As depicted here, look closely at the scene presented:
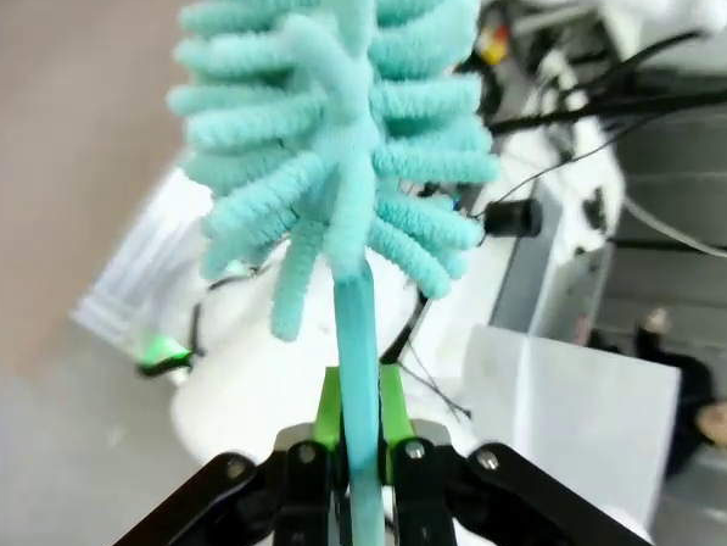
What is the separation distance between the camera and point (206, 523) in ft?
0.27

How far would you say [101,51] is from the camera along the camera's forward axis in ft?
1.38

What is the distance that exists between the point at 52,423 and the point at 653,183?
3.58m

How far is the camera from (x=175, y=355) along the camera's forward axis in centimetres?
62.0

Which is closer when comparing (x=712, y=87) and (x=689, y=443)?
(x=689, y=443)

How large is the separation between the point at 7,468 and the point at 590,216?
6.488ft

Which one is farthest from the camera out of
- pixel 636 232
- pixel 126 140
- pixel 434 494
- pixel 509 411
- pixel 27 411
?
pixel 636 232

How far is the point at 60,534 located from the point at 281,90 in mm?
1695

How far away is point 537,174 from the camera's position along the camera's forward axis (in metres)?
0.99

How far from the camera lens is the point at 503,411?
66.2cm

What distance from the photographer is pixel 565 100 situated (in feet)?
3.52

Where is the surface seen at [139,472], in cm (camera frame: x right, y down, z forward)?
(-76.4, 67.1, 126.2)

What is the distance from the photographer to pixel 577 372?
55.3 centimetres

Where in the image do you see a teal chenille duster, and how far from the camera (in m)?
[341, 146], 0.091 m

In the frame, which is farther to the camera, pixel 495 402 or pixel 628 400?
pixel 495 402

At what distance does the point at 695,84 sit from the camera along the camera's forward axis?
2.69m

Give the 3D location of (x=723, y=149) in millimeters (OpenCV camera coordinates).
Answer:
(2533, -895, 2280)

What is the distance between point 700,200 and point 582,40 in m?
1.36
